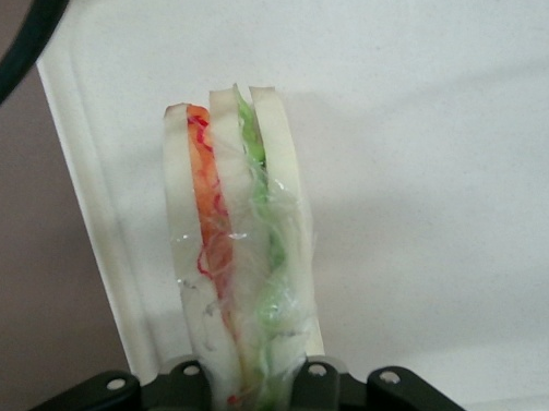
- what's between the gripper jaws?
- a sandwich in clear wrap
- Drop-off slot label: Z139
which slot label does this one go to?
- Z139
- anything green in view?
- Yes, there's some green in the shot.
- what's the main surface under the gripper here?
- It's a white tray or shallow bin with a raised edge.
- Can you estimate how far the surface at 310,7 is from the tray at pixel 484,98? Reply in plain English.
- The distance separating the tray at pixel 484,98 and the surface at 310,7 is roughly 3.5 inches.
